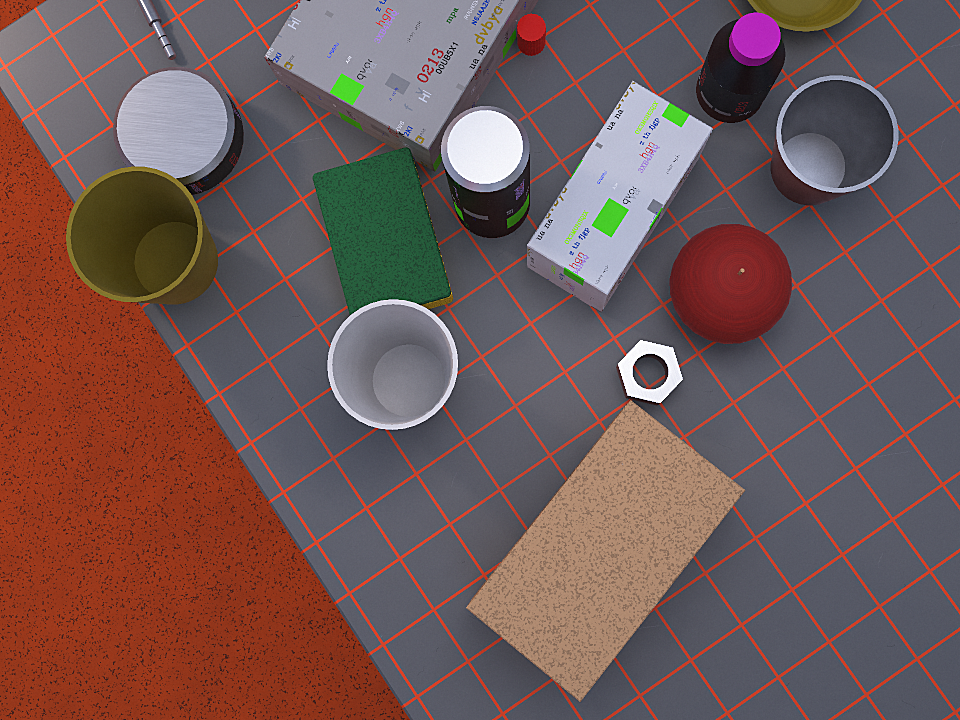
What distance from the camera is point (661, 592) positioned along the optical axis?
2.399 ft

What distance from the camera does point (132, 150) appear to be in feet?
2.730

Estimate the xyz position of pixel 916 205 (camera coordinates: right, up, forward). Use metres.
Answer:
(0.302, 0.107, 0.840)

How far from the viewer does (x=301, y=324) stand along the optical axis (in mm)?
848

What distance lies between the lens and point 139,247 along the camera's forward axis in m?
0.856

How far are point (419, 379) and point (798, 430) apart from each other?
26.1 centimetres

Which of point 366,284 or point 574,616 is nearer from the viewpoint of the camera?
point 574,616

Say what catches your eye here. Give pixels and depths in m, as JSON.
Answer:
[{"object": "bottle", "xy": [740, 68], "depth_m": 0.772}, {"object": "sponge", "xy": [382, 232], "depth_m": 0.822}]

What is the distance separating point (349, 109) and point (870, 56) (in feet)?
1.205

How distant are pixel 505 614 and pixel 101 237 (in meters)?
0.364

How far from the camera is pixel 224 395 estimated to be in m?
0.845

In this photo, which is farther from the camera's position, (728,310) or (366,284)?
(366,284)

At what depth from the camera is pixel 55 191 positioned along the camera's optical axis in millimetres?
1508

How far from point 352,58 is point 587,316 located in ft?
0.775

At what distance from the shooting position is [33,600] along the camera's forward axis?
144.9cm

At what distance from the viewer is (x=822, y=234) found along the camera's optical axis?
0.840m

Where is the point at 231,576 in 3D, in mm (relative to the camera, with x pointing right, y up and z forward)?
(-295, -257, 1442)
